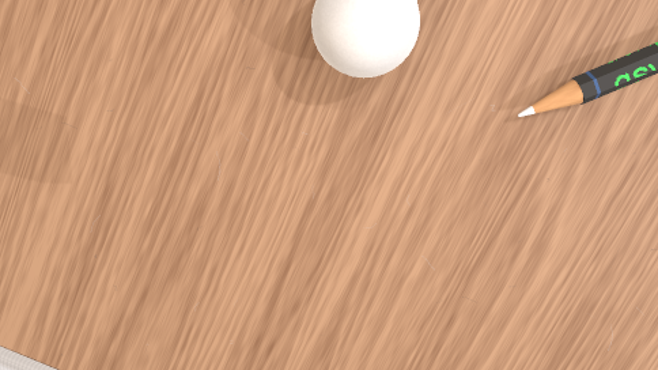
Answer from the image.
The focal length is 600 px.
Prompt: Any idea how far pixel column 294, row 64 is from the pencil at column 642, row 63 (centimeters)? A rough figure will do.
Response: ~12 cm.

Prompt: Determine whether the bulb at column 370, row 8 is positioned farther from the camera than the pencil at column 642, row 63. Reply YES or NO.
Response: NO.

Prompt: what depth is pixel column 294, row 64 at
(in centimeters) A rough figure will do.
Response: ~23 cm.

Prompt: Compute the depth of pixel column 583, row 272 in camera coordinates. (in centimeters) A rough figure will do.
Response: ~25 cm.

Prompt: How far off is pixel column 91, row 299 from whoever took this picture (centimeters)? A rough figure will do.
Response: ~25 cm.

